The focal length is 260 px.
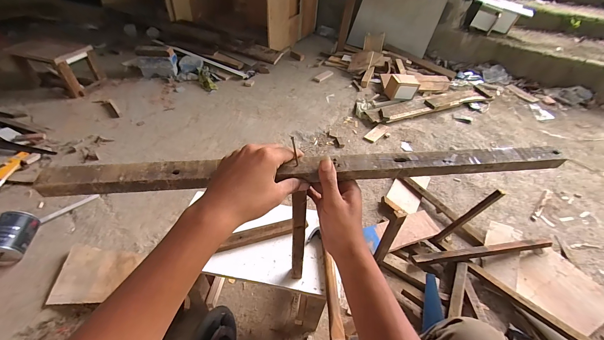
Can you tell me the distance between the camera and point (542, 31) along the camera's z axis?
1.859m

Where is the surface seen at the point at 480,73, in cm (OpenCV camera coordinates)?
(130.4, -70.2, 191.5)

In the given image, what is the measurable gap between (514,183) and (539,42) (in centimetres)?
135.1

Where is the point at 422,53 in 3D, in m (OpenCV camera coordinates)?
(0.899, -0.867, 1.944)

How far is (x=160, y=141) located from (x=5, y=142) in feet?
2.100

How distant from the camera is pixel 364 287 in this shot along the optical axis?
1.023 feet

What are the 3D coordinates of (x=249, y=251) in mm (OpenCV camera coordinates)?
(-125, 196, 627)

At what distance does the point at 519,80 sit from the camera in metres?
1.826

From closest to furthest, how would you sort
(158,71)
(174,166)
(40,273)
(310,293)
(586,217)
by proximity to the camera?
(174,166) → (310,293) → (40,273) → (586,217) → (158,71)

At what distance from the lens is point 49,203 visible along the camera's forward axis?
3.107 ft

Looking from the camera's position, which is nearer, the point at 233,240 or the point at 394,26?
the point at 233,240

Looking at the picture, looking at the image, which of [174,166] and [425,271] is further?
[425,271]

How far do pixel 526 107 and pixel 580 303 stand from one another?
4.266 ft

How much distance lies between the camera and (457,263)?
0.893 metres

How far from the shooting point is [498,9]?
6.028ft

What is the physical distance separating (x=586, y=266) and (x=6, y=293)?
1.871 meters

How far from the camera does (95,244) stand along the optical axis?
85.9 centimetres

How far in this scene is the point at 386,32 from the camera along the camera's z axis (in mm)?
1943

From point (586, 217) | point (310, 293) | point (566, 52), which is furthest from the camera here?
point (566, 52)

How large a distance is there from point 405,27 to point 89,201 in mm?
2107

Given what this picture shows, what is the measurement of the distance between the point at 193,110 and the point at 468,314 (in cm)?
145.6

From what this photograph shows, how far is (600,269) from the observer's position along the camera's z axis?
930 mm

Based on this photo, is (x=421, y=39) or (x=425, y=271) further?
(x=421, y=39)
